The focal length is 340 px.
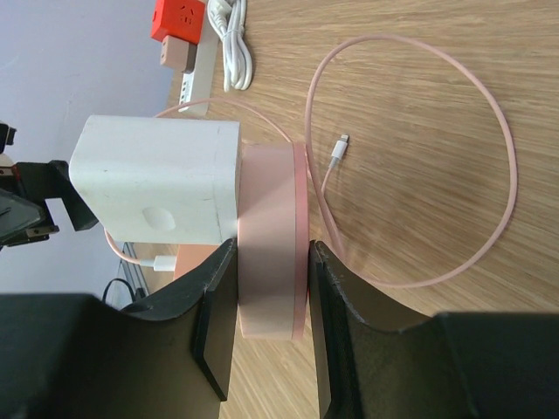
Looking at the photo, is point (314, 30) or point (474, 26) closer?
point (474, 26)

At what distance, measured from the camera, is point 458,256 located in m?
0.20

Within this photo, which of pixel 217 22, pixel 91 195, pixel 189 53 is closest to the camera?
pixel 91 195

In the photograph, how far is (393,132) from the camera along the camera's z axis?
0.792ft

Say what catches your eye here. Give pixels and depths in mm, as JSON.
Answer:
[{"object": "white plug", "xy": [157, 179], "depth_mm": 115}]

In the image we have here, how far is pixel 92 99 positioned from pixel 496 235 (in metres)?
0.76

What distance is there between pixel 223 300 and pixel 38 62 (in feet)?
2.46

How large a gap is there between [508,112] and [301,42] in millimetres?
226

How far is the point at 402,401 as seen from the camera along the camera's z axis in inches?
2.03

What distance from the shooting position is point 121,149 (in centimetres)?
11.8

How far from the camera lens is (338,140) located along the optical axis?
280 millimetres

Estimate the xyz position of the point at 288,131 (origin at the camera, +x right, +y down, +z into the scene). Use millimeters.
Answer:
(8, -78, 346)

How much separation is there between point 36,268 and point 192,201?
33.95 inches

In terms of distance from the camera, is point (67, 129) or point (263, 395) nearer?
point (263, 395)

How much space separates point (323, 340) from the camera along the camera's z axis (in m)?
0.10

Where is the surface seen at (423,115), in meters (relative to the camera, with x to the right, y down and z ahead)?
(0.094, -0.061, 0.224)

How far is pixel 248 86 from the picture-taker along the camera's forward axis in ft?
1.40

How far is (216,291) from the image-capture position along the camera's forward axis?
0.293 feet
